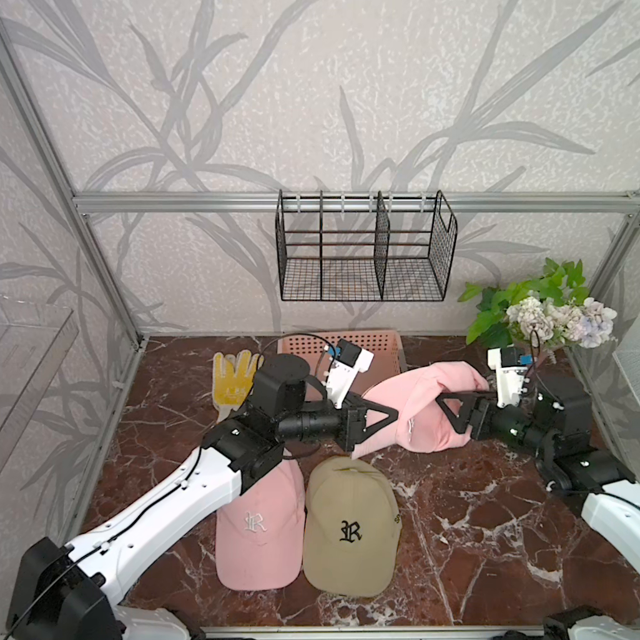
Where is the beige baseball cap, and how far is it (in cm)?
(353, 527), 83.1 cm
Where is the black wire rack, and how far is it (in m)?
(328, 248), 1.068 m
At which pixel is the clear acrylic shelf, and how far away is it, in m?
(7, 360), 0.758 m
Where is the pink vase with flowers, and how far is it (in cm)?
(544, 316), 85.2 cm
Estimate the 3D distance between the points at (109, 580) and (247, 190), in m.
0.792
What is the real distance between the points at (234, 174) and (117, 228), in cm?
30.5
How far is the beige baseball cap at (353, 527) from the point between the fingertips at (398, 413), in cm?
26.8
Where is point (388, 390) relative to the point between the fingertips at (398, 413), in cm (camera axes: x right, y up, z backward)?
-1.5, 3.5, 0.3
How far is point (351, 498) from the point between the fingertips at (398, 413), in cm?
23.1
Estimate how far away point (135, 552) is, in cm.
44.1
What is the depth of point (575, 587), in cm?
83.6
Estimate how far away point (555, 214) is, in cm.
101.7
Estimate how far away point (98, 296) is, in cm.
110.0
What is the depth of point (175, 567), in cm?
85.8
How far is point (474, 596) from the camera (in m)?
0.822
